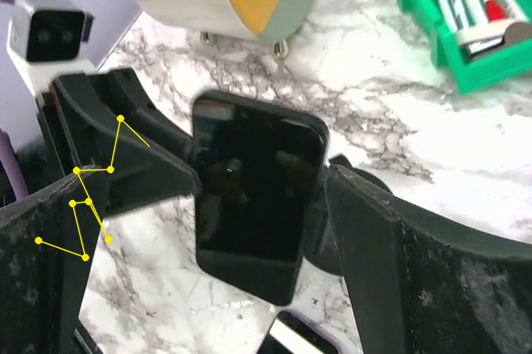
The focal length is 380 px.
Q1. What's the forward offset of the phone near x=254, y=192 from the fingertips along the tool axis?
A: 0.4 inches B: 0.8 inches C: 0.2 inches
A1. B

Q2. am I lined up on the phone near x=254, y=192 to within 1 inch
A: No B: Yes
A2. A

